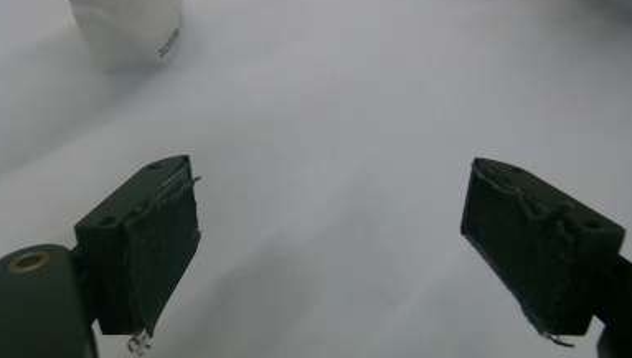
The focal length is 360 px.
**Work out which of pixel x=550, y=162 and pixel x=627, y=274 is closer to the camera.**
pixel x=627, y=274

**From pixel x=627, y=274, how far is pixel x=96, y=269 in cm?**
10.1

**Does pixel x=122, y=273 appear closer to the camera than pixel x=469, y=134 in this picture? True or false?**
true

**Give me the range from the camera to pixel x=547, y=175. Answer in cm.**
18.6

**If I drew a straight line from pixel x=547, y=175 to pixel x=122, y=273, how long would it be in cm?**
19.7

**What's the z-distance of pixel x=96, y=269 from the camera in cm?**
6.8

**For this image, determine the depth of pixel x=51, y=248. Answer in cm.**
6.8

